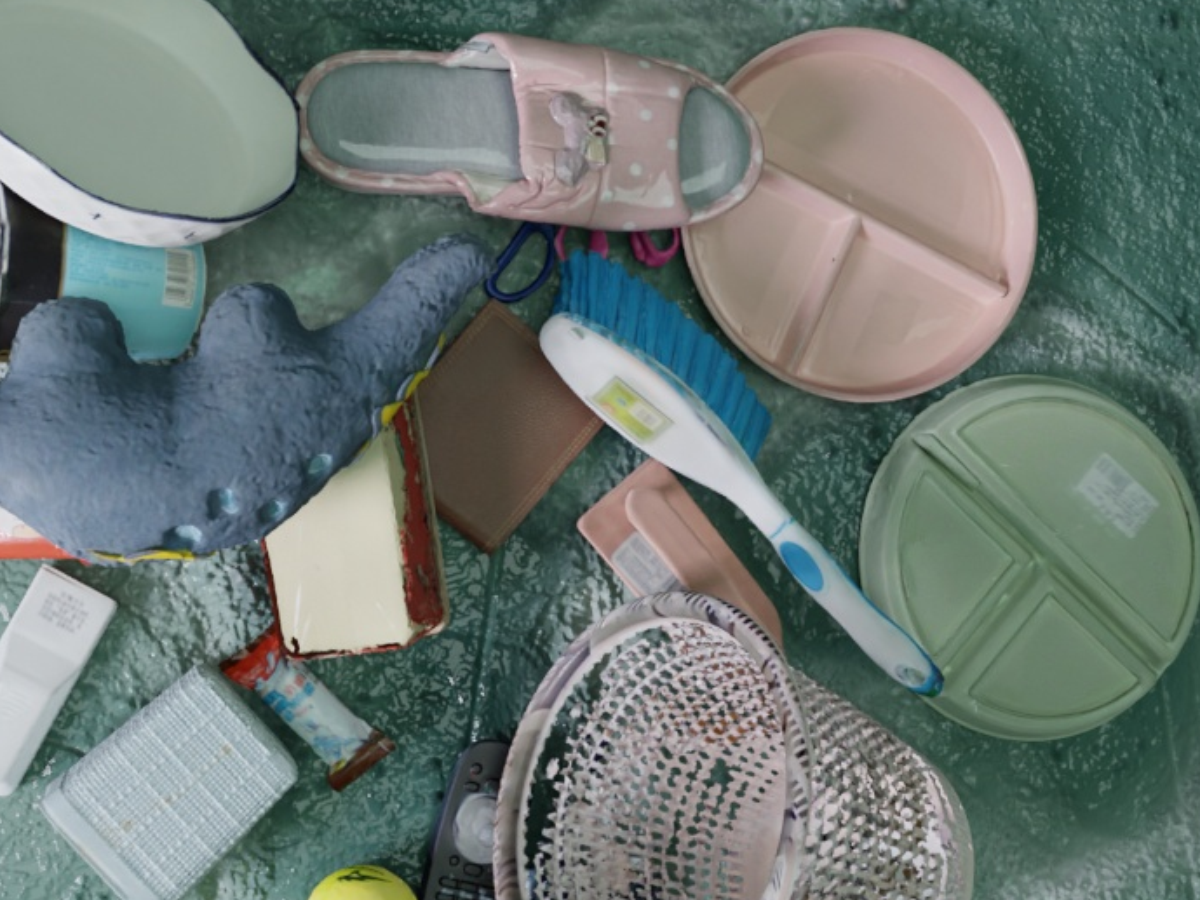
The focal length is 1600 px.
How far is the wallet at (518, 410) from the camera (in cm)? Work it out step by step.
Endpoints: (554, 369), (435, 511)
Actual span ≈ 10.8 cm
Span in the image = √((554 − 435)² + (511 − 369)²) = 185 px
Depth = focal length × actual span ÷ span in the image = 1600 × 10.8 ÷ 185 = 93.4 cm
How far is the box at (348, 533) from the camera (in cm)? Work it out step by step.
Endpoints: (401, 404), (439, 632)
Actual span ≈ 12.7 cm
Span in the image = √((439 − 401)² + (632 − 404)²) = 231 px
Depth = focal length × actual span ÷ span in the image = 1600 × 12.7 ÷ 231 = 88.0 cm
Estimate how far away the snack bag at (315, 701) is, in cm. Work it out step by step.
Endpoints: (249, 645), (368, 770)
Actual span ≈ 9.8 cm
Span in the image = √((368 − 249)² + (770 − 645)²) = 173 px
Depth = focal length × actual span ÷ span in the image = 1600 × 9.8 ÷ 173 = 90.6 cm
